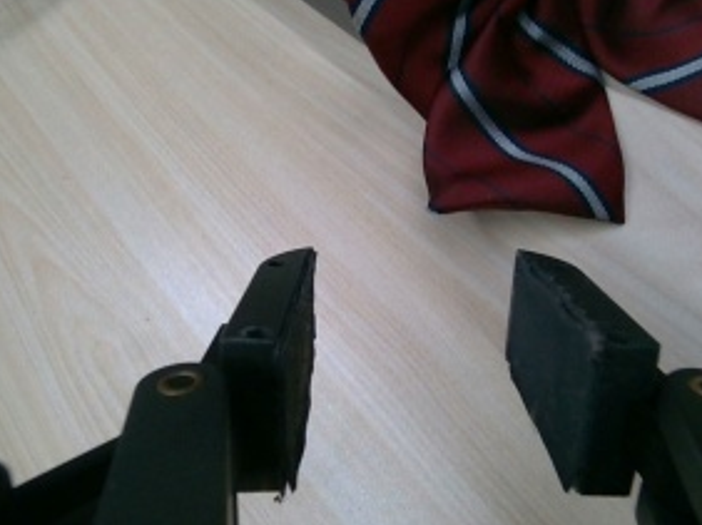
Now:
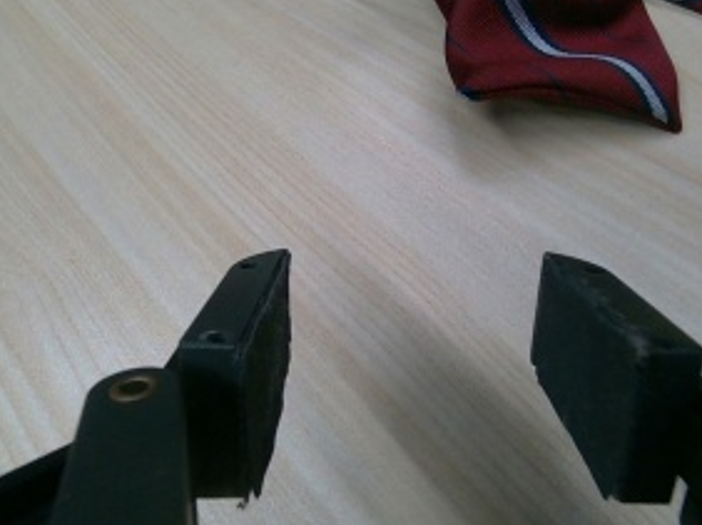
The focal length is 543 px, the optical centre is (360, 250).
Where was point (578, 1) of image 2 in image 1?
[540, 106]
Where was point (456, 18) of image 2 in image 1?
[431, 131]
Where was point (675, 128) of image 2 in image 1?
[619, 221]
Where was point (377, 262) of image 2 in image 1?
[372, 331]
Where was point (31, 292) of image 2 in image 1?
[120, 342]
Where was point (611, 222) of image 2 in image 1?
hidden
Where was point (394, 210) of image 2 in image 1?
[386, 286]
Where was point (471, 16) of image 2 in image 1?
[443, 130]
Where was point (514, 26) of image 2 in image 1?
[483, 132]
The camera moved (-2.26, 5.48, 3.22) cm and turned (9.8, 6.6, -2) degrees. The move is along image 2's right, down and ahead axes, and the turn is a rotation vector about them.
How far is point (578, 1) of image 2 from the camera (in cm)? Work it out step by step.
Same point in image 1: (540, 106)
Lens distortion: small
Without the rotation = (540, 106) rotated by (-9.8, -6.6, 2) degrees = (472, 210)
Shift in y = 210 - 1 = 209 px
Pixels from centre = 210 - 250 = -40 px
Depth = (focal length * move down - pixels from centre * move ahead) / shift = (543 * 5.48 - (-40) * 3.22) / 209 = (2975.64 - (-128.8)) / 209 = 3104.44 / 209 = 14.9 cm
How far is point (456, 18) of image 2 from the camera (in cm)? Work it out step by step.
Same point in image 1: (431, 131)
Lens distortion: small
Without the rotation = (431, 131) rotated by (-9.8, -6.6, 2) degrees = (369, 228)
Shift in y = 228 - 18 = 210 px
Pixels from centre = 228 - 250 = -22 px
Depth = (focal length * move down - pixels from centre * move ahead) / shift = (543 * 5.48 - (-22) * 3.22) / 210 = (2975.64 - (-70.84)) / 210 = 3046.48 / 210 = 14.5 cm
